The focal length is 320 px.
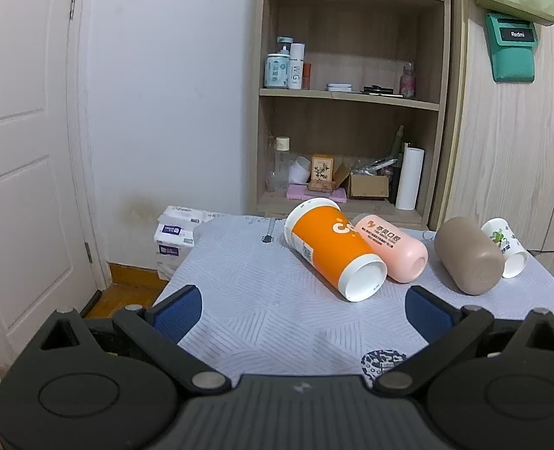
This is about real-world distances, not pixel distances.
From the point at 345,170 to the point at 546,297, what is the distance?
28.93 inches

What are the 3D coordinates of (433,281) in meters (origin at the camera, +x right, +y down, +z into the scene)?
(0.213, 0.080, 0.396)

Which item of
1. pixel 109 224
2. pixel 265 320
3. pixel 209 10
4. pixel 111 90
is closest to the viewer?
pixel 265 320

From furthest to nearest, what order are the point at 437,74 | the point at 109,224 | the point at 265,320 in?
1. the point at 109,224
2. the point at 437,74
3. the point at 265,320

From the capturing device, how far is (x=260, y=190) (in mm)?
908

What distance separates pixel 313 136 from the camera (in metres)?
1.042

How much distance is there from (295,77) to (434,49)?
39.6cm

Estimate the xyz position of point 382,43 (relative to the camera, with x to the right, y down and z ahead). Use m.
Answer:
(0.337, -0.594, 0.882)

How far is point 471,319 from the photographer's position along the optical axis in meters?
0.079

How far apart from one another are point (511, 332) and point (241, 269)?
0.366 metres

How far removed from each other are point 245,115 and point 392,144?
1.748ft

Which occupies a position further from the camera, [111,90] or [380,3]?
[111,90]

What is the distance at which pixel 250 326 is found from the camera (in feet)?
1.048

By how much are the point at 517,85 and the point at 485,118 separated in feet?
0.452

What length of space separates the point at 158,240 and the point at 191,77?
612mm

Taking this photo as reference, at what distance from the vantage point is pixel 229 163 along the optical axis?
1.195 m

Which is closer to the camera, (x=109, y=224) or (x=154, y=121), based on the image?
(x=154, y=121)

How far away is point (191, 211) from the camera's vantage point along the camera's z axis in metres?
1.106

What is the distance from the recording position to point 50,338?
7.1 centimetres

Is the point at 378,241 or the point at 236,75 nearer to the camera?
the point at 378,241

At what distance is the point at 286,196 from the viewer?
935 millimetres

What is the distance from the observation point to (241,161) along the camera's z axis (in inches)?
46.57

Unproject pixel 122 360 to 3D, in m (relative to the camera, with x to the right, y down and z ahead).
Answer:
(-0.037, 0.032, 0.064)
